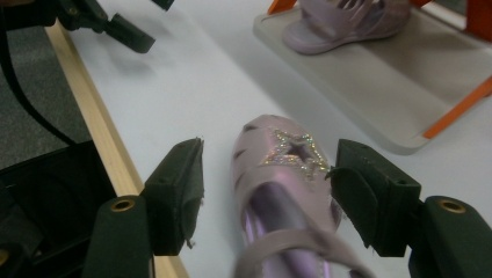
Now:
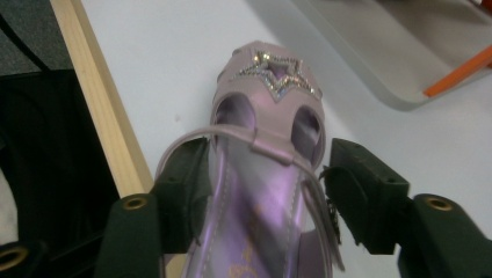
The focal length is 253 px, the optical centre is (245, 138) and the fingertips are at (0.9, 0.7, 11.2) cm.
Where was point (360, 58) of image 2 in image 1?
[357, 111]
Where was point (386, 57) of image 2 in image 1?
[382, 104]
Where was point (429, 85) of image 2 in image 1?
[428, 126]
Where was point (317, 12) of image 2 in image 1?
[310, 71]
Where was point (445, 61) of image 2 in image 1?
[439, 97]
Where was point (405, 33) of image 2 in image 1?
[396, 74]
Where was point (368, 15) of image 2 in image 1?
[357, 63]
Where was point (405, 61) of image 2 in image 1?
[401, 105]
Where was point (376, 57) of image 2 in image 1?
[372, 106]
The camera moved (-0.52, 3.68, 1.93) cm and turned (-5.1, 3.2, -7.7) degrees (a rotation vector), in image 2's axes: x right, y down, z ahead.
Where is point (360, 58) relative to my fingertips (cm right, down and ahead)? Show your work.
Same point in image 1: (357, 111)
Lens distortion: small
With the camera's turn undone = (357, 111) rotated by (5.1, -3.2, 7.7) degrees = (346, 103)
Disparity in y = 103 − 58 = 45 px
Pixels from centre = 103 − 138 = -35 px
Depth = (focal length × move down − pixels from centre × move ahead) ÷ disparity = (253 × 3.68 − (-35) × 1.93) ÷ 45 = (931.04 − (-67.55)) ÷ 45 = 998.59 ÷ 45 = 22.2 cm
Right of the camera = (x − centre x) × depth ÷ focal length = (360 − 245) × 22.2 ÷ 253 = 10.1 cm
Down from the camera = (y − centre y) × depth ÷ focal length = (58 − 138) × 22.2 ÷ 253 = -7.0 cm
From the fingertips = (right, down, depth) − fingertips = (10.1, -7.0, 22.2) − (0.9, 0.7, 11.2) = (9.2, -7.7, 11.0) cm
If I closed now, would that point be between the fingertips? no
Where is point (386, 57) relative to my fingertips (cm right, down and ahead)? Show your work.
Same point in image 1: (382, 104)
Lens distortion: small
With the camera's turn undone = (382, 104) rotated by (5.1, -3.2, 7.7) degrees = (371, 100)
Disparity in y = 100 − 57 = 43 px
Pixels from centre = 100 − 138 = -38 px
Depth = (focal length × move down − pixels from centre × move ahead) ÷ disparity = (253 × 3.68 − (-38) × 1.93) ÷ 43 = (931.04 − (-73.34)) ÷ 43 = 1004.38 ÷ 43 = 23.4 cm
Right of the camera ≈ 13.2 cm
Down from the camera ≈ -7.6 cm
From the fingertips = (right, down, depth) − fingertips = (13.2, -7.6, 23.4) − (0.9, 0.7, 11.2) = (12.3, -8.3, 12.2) cm
If I closed now, would that point be between the fingertips? no
